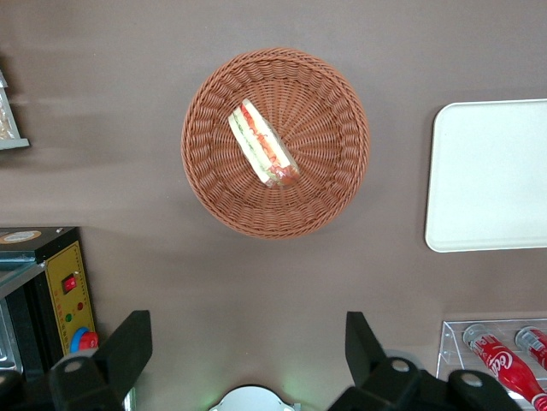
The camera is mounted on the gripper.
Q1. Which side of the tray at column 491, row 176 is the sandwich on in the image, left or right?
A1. Left

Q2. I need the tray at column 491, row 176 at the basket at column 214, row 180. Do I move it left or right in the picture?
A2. Left

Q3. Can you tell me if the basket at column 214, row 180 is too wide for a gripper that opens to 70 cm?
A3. No

